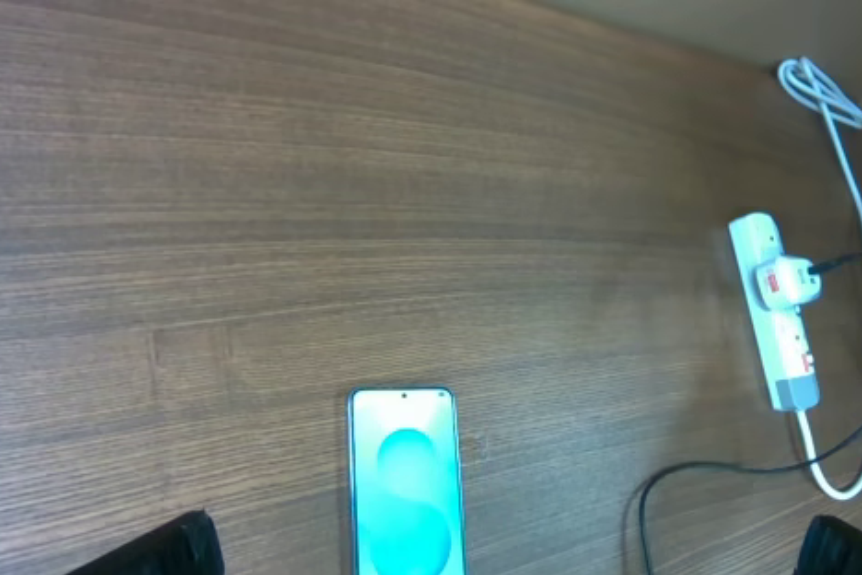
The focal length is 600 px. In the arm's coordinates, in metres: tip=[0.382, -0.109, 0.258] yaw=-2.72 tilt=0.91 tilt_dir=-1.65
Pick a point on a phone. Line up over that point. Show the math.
Phone: at (404, 445)
Spot straight below the gripper: (243, 526)
Offset right in the picture ≈ 0.084 m
Offset up in the picture ≈ 0.049 m
Picture right, in the arm's axes = (cos(yaw), sin(yaw)) = (cos(-2.72), sin(-2.72)) = (-0.912, -0.409)
Picture up, in the arm's axes = (-sin(yaw), cos(yaw)) = (0.409, -0.912)
Move = offset right × picture right + offset up × picture up = 0.084 × (-0.912, -0.409) + 0.049 × (0.409, -0.912) = (-0.057, -0.079) m
New position = tip + move = (0.382, -0.109) + (-0.057, -0.079) = (0.325, -0.188) m
Distance to move = √((-0.057)² + (-0.079)²) = 0.097 m
Lined up before moving (within 0.02 m)? 0.097 ≥ 0.02, so no
